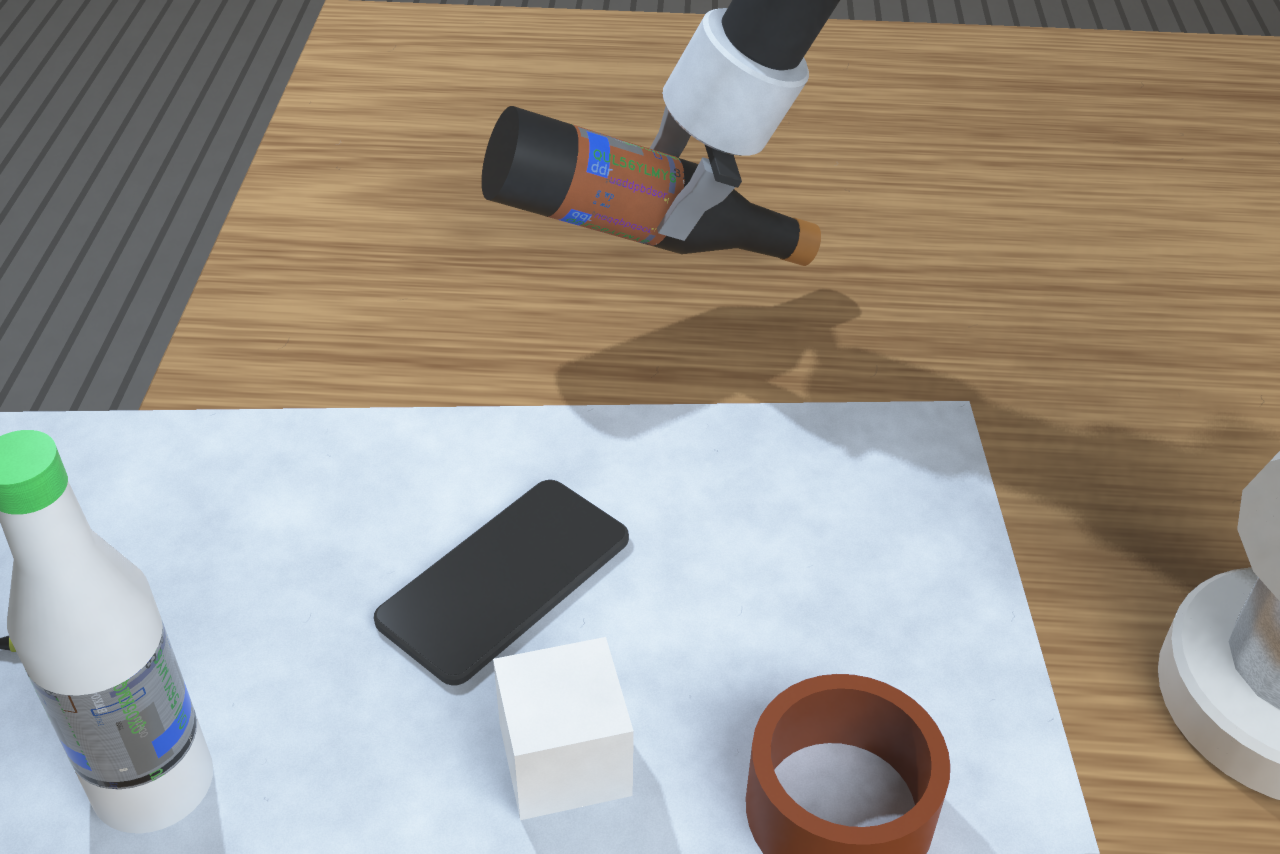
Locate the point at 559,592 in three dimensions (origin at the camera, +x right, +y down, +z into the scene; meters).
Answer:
(-0.045, 0.093, 0.788)

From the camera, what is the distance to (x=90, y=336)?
7.449ft

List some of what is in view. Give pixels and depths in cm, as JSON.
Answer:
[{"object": "phone", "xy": [500, 581], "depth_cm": 79.3}]

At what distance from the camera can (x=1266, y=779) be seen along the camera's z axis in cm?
69.9

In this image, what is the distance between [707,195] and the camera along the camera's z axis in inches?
34.11

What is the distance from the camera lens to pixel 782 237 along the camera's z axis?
95.0cm

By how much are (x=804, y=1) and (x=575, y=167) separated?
17.0 cm

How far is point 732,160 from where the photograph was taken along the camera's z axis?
85.9cm

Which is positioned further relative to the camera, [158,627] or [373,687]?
[373,687]

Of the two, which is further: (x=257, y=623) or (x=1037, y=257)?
(x=1037, y=257)

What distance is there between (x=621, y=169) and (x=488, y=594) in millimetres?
281

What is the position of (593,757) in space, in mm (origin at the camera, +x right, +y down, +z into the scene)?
(-22, 158, 673)

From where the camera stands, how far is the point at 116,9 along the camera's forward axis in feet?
9.995

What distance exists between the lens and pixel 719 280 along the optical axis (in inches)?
39.58

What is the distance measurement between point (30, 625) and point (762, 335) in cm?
52.6

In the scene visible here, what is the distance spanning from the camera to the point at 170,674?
644 millimetres

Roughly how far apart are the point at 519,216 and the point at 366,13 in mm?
348

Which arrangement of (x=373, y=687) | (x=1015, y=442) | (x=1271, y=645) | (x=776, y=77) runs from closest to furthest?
(x=1271, y=645) → (x=373, y=687) → (x=776, y=77) → (x=1015, y=442)
